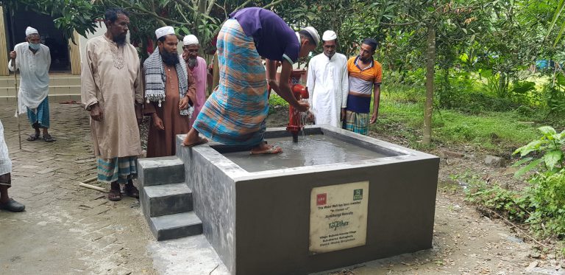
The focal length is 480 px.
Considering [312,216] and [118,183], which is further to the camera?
[118,183]

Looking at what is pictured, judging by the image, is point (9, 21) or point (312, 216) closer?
point (312, 216)

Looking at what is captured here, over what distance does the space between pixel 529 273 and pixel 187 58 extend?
381 centimetres

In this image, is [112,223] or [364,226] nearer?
[364,226]

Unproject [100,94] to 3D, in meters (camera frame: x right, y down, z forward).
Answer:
(-1.69, -0.40, 4.43)

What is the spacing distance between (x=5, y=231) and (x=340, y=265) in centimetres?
273

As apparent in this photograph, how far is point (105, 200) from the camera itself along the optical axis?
4672mm

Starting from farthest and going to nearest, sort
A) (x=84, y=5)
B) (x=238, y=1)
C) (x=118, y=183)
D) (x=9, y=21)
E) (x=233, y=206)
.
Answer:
(x=9, y=21)
(x=238, y=1)
(x=84, y=5)
(x=118, y=183)
(x=233, y=206)

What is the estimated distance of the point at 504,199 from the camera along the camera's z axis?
15.1 ft

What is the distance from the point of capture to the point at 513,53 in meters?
7.54

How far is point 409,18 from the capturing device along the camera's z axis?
6.22m

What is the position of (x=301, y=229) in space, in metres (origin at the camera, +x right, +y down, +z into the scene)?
(0.13, 0.61, 3.18)

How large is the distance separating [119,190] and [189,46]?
1.68m

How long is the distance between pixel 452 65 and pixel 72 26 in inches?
217

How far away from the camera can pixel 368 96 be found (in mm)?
5777

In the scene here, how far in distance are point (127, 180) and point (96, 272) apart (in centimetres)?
165

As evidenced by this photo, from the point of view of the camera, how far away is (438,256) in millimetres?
3619

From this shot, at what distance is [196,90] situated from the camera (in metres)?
5.33

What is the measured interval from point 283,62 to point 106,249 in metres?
1.94

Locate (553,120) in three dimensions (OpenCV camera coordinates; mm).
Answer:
(5092, -318, 8961)

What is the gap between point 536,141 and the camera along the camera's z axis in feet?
13.8

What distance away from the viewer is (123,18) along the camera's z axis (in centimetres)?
440

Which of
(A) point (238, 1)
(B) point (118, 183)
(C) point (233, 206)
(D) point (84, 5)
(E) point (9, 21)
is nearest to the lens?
(C) point (233, 206)
